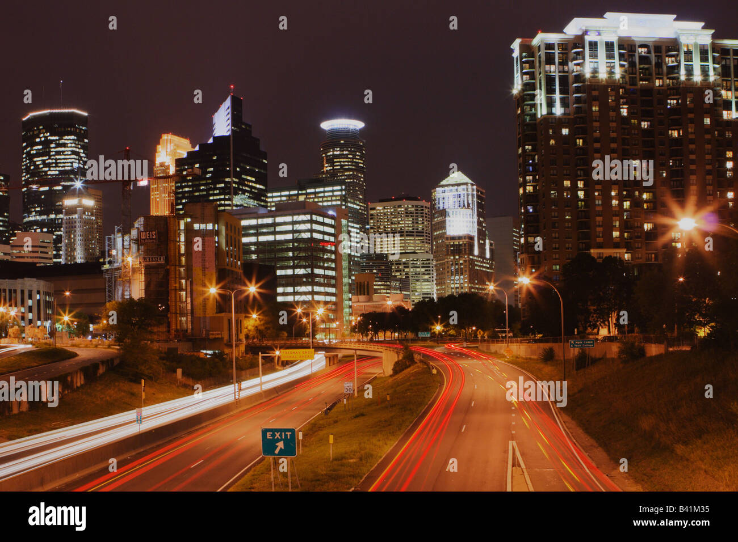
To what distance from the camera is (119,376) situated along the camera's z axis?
225ft

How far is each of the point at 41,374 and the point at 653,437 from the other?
4982cm

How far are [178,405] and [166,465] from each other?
938 inches

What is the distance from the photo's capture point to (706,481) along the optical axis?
77.2ft

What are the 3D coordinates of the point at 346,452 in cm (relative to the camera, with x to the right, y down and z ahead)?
(-117, 946, 3353)

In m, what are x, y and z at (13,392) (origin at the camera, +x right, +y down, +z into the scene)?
(-26.74, 9.15, 48.50)

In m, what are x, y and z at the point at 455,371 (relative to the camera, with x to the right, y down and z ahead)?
(9.87, 11.56, 74.00)

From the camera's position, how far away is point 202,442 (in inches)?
1629

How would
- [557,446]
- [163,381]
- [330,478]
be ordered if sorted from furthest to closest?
1. [163,381]
2. [557,446]
3. [330,478]

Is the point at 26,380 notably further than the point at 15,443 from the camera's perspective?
Yes

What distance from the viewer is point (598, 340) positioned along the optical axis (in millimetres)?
68500

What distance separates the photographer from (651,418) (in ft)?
109

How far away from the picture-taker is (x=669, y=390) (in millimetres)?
37500

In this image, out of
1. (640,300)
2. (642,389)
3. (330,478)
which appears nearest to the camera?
(330,478)

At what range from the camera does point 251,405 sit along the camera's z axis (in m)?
60.5

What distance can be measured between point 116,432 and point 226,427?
27.1 ft

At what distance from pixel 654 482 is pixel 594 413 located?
16982 mm

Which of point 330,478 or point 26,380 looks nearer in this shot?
point 330,478

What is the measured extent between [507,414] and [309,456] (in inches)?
651

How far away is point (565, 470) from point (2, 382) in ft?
140

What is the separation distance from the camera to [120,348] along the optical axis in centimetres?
7875

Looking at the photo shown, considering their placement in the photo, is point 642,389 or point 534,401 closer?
point 642,389

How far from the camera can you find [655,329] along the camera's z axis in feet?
195
